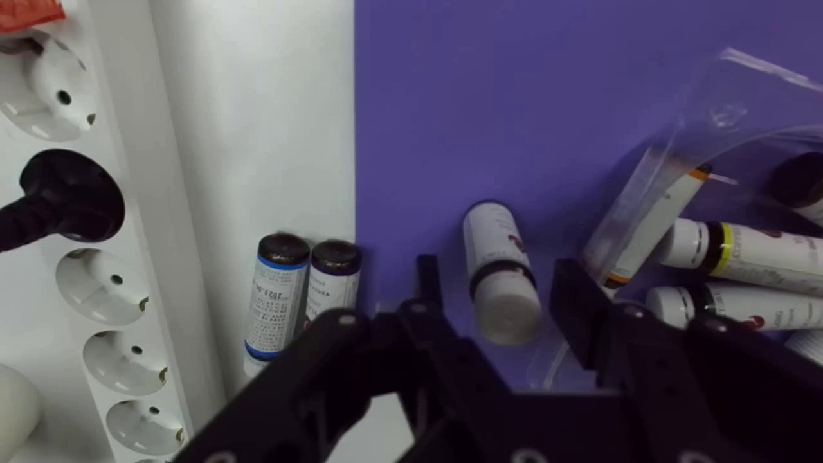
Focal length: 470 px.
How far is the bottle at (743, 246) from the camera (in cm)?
20.0
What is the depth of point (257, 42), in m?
0.197
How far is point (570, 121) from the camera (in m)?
0.204
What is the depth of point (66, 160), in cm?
17.9
